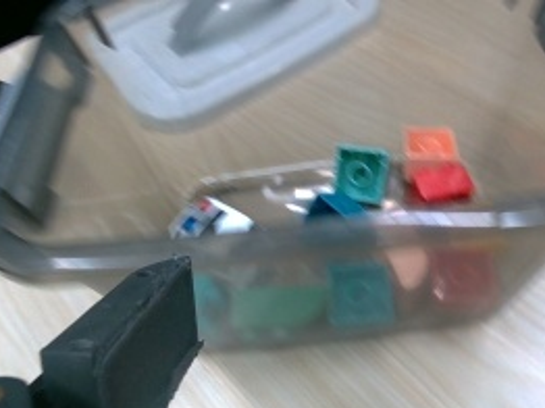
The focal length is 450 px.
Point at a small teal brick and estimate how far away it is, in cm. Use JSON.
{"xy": [360, 161], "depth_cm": 28.1}
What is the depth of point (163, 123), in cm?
33.7
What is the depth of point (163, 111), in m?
0.338
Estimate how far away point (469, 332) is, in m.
0.250
